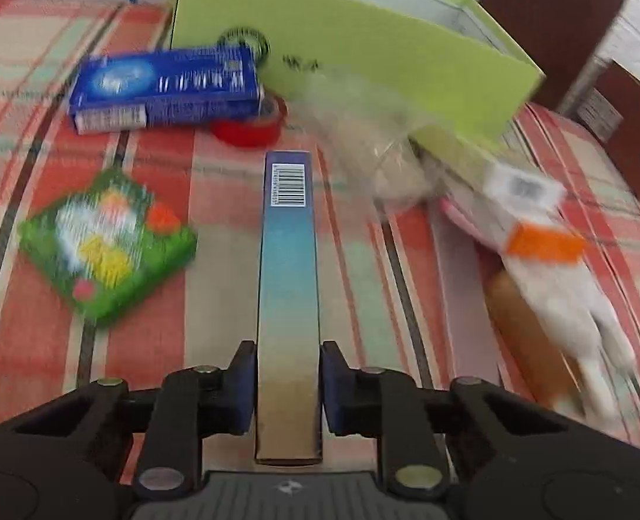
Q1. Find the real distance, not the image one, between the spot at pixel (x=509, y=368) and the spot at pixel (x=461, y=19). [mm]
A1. roughly 354 mm

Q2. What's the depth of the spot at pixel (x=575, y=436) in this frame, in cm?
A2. roughly 7 cm

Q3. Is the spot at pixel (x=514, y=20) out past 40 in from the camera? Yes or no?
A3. no

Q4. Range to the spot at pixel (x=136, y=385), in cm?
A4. roughly 16 cm

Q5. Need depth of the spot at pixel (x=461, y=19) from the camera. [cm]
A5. roughly 39 cm

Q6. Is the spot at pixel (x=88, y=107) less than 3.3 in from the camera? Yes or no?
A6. no

